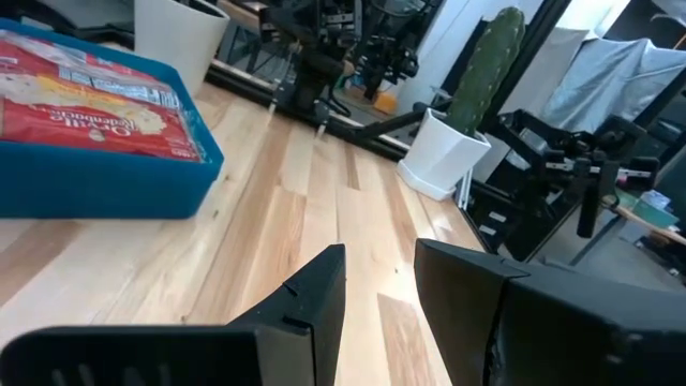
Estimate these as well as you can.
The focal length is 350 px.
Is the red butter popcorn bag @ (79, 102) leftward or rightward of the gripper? left
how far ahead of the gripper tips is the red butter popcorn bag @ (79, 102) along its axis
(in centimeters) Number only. 20.3
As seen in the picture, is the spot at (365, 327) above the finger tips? no
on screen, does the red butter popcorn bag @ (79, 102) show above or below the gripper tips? above
